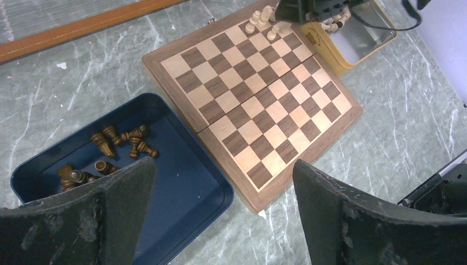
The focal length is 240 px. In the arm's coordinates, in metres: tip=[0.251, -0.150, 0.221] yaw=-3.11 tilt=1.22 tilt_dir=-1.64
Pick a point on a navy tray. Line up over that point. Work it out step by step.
Navy tray: at (191, 197)
Spot straight below the gripper: (187, 190)
Gap right in the image ≈ 0.007 m
Gap up in the image ≈ -0.009 m
Image right, in the arm's axes = (cos(yaw), sin(yaw)) = (cos(-3.11), sin(-3.11)) = (-1.000, -0.032)
Image up, in the arm's axes = (-sin(yaw), cos(yaw)) = (0.032, -1.000)
Move = gap right * image right + gap up * image up = 0.007 * (-1.000, -0.032) + (-0.009) * (0.032, -1.000) = (-0.007, 0.009) m
Goal = tip + move = (0.251, -0.150) + (-0.007, 0.009) = (0.244, -0.141) m
Distance to move = sqrt((-0.007)^2 + 0.009^2) = 0.011 m
Already lined up (within 0.02 m)? 0.011 < 0.02, so yes
